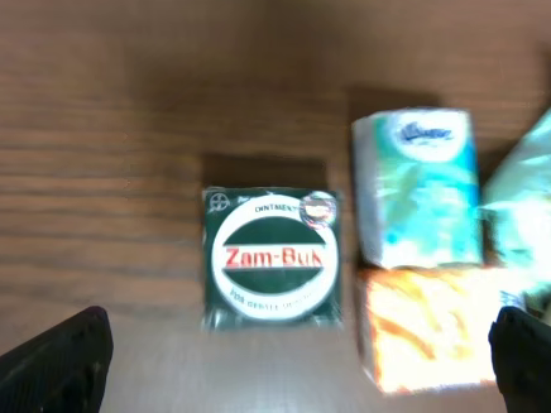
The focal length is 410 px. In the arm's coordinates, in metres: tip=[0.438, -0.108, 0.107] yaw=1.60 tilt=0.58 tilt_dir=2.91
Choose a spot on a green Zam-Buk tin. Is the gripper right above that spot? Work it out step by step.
Green Zam-Buk tin: pixel (272, 238)
Spot straight below the gripper: (262, 283)
Gap right in the image ~ 0.004 m
Gap up in the image ~ 0.020 m
Image right, in the arm's axes = (cos(yaw), sin(yaw)) = (cos(1.60), sin(1.60)) = (-0.029, 1.000)
Image up, in the arm's axes = (-sin(yaw), cos(yaw)) = (-1.000, -0.029)
Move = gap right * image right + gap up * image up = 0.004 * (-0.029, 1.000) + 0.020 * (-1.000, -0.029) = (-0.020, 0.003) m
Goal = tip + move = (0.438, -0.108) + (-0.020, 0.003) = (0.418, -0.105) m
Length of the move = sqrt((-0.020)**2 + 0.003**2) = 0.02022 m
Lined up (within 0.02 m)? 0.02022 >= 0.02, so no
